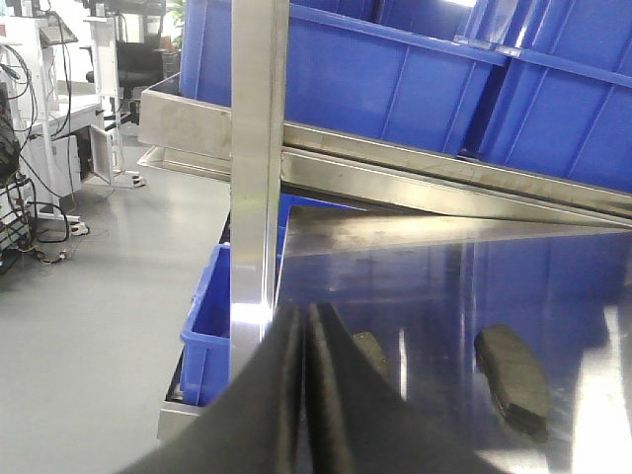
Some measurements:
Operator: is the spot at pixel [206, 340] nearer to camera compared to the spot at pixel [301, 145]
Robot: no
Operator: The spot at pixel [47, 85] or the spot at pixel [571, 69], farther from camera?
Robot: the spot at pixel [47, 85]
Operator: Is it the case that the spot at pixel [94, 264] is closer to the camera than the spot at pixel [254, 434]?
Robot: no
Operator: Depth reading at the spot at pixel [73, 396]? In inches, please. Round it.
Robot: 54 in
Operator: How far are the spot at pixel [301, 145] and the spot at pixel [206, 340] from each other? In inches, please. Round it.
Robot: 15 in
